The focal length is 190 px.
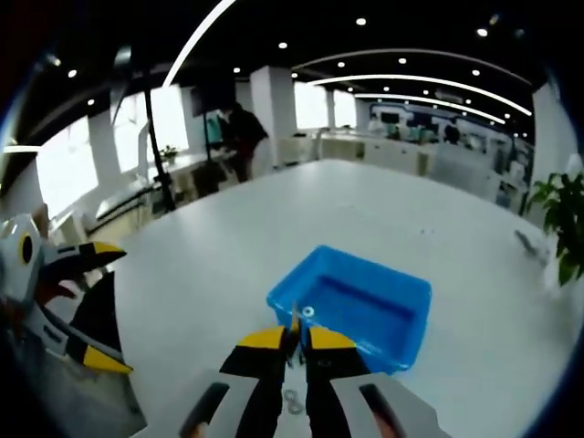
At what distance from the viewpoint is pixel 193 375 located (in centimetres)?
16.3

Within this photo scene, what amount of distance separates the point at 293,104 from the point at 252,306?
420.2 cm

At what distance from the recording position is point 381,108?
4204 mm

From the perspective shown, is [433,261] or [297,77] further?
[297,77]

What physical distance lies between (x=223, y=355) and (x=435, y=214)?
0.596 meters

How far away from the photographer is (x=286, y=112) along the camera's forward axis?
338.1cm

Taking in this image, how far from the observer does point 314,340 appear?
87 mm

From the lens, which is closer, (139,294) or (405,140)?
(139,294)

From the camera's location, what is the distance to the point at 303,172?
0.863m

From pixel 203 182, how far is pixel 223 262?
2.261 meters

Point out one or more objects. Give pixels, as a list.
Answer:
- small ring (307, 313)

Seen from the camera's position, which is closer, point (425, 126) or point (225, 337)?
point (225, 337)

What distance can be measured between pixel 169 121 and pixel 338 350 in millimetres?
4106

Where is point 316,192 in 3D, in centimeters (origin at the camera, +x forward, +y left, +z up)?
(62.3, -7.0, 12.8)

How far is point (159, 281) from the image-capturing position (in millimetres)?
305

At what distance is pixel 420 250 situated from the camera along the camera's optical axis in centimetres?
33.4

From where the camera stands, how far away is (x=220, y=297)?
0.912 feet

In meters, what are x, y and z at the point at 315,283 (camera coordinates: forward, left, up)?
(0.277, -0.030, -0.075)
